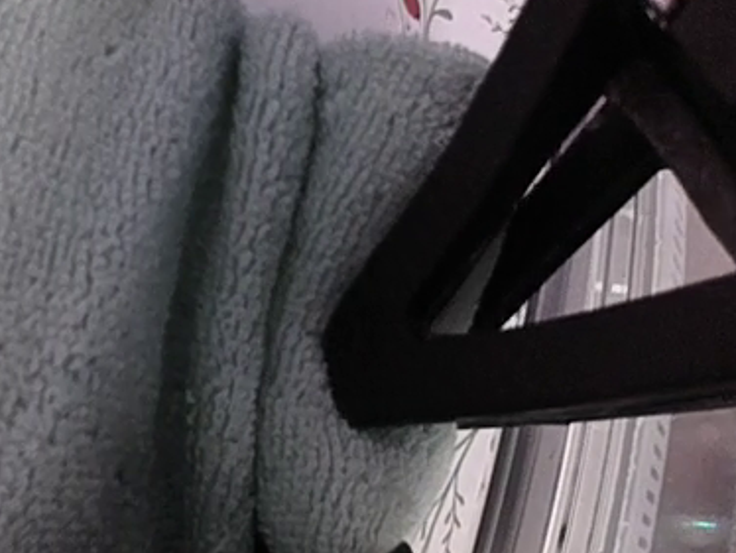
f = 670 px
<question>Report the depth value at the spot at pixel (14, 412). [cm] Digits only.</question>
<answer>6.5</answer>
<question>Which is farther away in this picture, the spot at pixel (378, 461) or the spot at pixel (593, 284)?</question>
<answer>spot at pixel (593, 284)</answer>
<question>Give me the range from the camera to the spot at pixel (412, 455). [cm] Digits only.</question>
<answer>9.1</answer>
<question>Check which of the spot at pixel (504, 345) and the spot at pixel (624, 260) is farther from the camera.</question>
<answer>spot at pixel (624, 260)</answer>
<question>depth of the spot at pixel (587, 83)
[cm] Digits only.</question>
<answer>8.0</answer>
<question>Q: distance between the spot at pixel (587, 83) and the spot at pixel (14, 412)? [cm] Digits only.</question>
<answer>7.9</answer>
